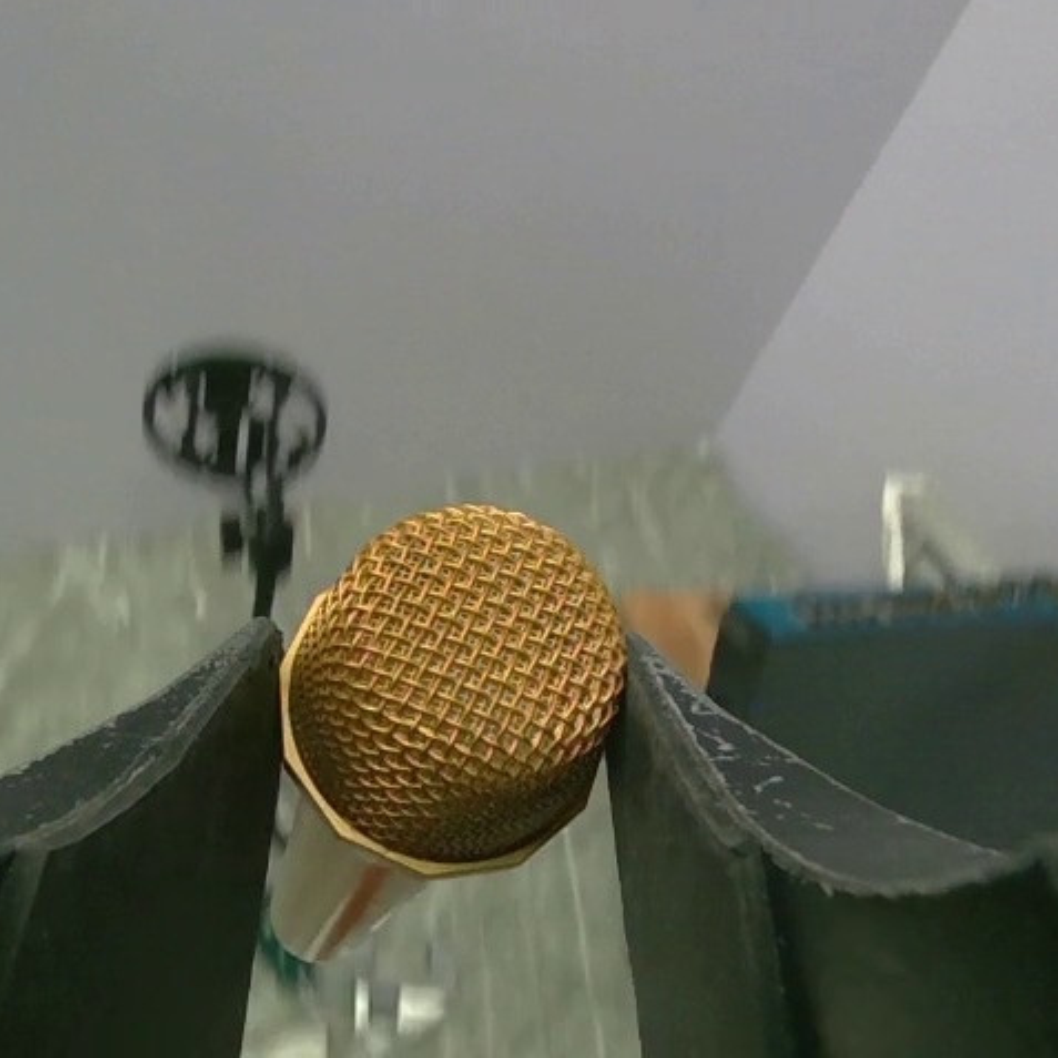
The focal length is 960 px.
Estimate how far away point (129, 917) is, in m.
0.08
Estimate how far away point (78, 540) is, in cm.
78.7
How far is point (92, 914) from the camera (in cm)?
7.4
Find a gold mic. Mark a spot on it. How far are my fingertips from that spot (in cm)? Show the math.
Where the fingertips would meet: at (455, 644), depth ≈ 14.9 cm
Gold mic: at (453, 668), depth ≈ 12.4 cm
Ahead = object depth − fingertip depth = 12.4 − 14.9 = -2.5 cm
Right of the fingertips ≈ 0.1 cm
Down from the fingertips ≈ 0.0 cm
Total distance = √(ahead² + right² + down²) = √((-2.5)² + 0.1² + 0.0²) = 2.5 cm
